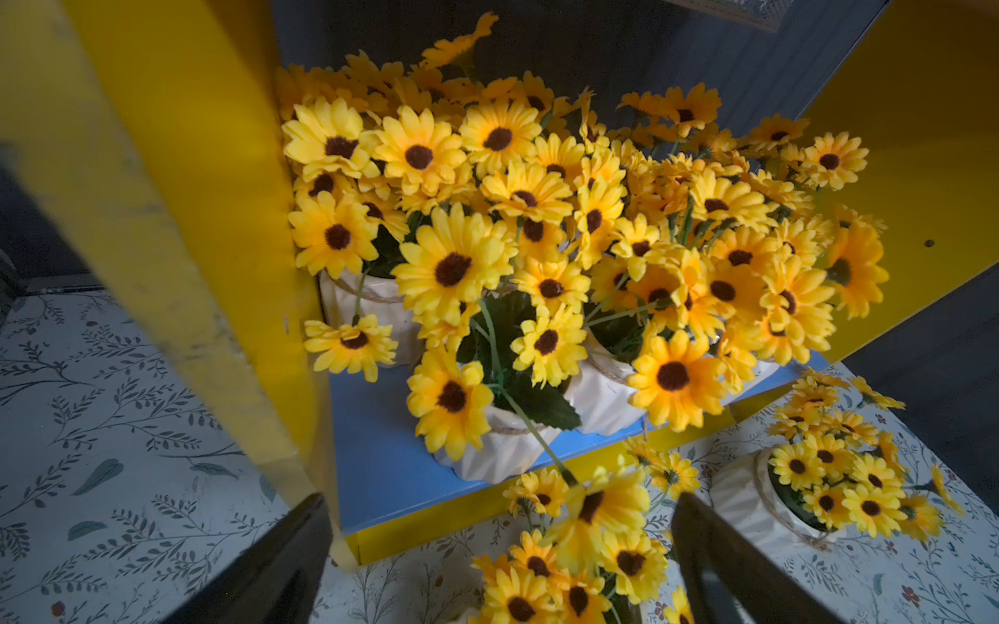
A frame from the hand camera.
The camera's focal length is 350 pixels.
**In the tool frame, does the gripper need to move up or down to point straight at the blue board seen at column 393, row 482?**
down

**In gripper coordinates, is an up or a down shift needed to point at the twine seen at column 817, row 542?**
down

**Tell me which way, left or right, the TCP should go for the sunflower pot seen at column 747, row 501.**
right

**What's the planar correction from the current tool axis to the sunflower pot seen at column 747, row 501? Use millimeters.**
257 millimeters to the right / 240 millimeters down

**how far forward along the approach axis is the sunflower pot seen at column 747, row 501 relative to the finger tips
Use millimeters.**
177 millimeters

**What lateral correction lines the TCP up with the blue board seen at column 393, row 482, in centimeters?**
6.4 centimeters to the left

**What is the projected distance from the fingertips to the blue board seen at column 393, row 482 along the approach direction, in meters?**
0.084 meters

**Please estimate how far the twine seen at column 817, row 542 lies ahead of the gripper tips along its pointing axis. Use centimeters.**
13.8 centimeters

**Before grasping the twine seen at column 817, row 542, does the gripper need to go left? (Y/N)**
N

